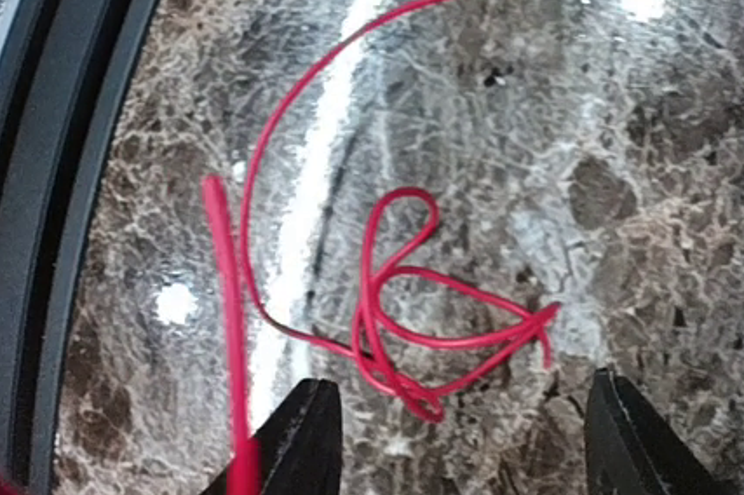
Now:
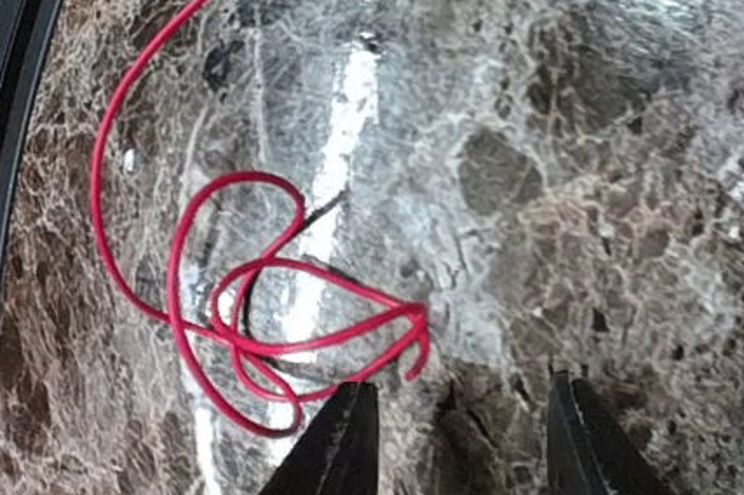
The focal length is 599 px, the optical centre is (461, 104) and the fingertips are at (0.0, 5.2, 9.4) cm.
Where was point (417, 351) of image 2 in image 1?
[528, 347]
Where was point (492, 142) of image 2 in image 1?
[597, 168]
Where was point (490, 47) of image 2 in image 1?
[596, 87]
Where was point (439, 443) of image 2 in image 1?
[542, 426]
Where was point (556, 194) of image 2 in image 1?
[648, 213]
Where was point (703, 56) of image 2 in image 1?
out of view
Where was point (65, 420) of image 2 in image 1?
[149, 425]
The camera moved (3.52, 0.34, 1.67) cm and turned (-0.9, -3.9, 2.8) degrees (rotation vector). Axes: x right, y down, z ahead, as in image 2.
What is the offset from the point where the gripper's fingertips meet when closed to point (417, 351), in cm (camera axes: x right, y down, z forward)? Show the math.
Same point in image 1: (528, 347)
Lens distortion: significant, but it mostly cancels in the depth
With the camera's turn undone = (528, 347) rotated by (0.9, 3.9, -2.8) degrees = (581, 334)
Parallax in x = 581 - 417 = 164 px
Pixels from centre = 581 - 461 = 120 px
Depth = (focal length · move right - pixels from centre · move ahead) / parallax = (599 · 3.52 - 120 · 1.67) / 164 = (2108.48 - 200.4) / 164 = 1908.08 / 164 = 11.6 cm
Right of the camera ≈ -0.9 cm
Down from the camera ≈ 5.1 cm
Offset = (right, down, depth) - fingertips = (-0.9, 5.1, 11.6) - (0.0, 5.2, 9.4) = (-0.9, -0.1, 2.2) cm
Between the fingers? no
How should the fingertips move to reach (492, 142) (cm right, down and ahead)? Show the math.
Same point in image 1: (597, 168)
Lens distortion: small
With the camera's turn undone = (597, 168) rotated by (0.9, 3.9, -2.8) degrees = (643, 152)
Parallax in x = 643 - 492 = 151 px
Pixels from centre = 643 - 461 = 182 px
Depth = (focal length · move right - pixels from centre · move ahead) / parallax = (599 · 3.52 - 182 · 1.67) / 151 = (2108.48 - 303.94) / 151 = 1804.54 / 151 = 12.0 cm
Right of the camera = (x - centre x) · depth / focal length = (492 - 461) · 12.0 / 599 = 0.6 cm
Down from the camera = (y - centre y) · depth / focal length = (142 - 104) · 12.0 / 599 = 0.8 cm
Offset = (right, down, depth) - fingertips = (0.6, 0.8, 12.0) - (0.0, 5.2, 9.4) = (0.6, -4.4, 2.6) cm
Between the fingers? no
